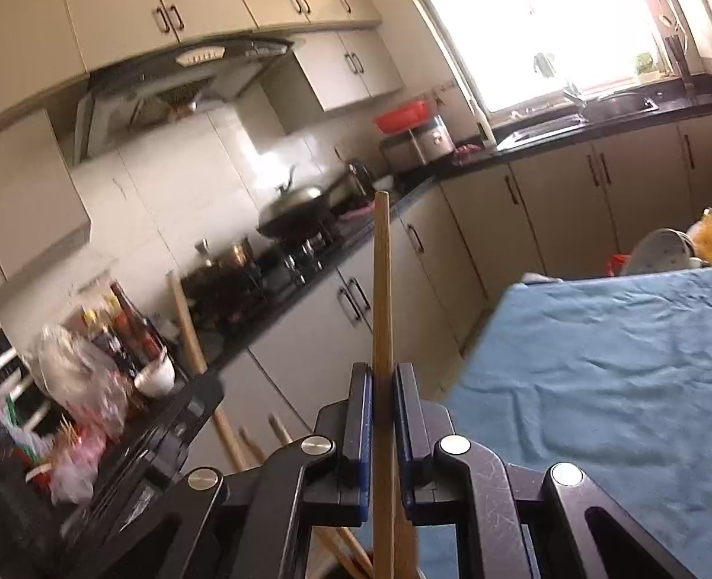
[request] Camera-wise, point (219,49) or point (204,551), which is closer? Tell me briefly.
[reply] I'd say point (204,551).
[request] what is distance of point (329,335) to the camera
Give it in centimeters. Tell me briefly.
[reply] Roughly 109.3 centimetres.
[request] From the camera, how far is point (599,334) (centimeters)? Tell me briefly.
[reply] Looks like 38.8 centimetres.
[request] how far between point (329,335) and point (599,334)
Give it in centimeters. Tell me briefly.
[reply] ~80.8 centimetres
[request] how far point (427,264) from point (219,49)
Give it in centimeters. Tell me briefly.
[reply] Just about 113.7 centimetres.
[request] Guess how far point (427,264) is from the lens. Give it in centimeters. Tell me briefly.
[reply] Point (427,264) sits about 146.2 centimetres away.
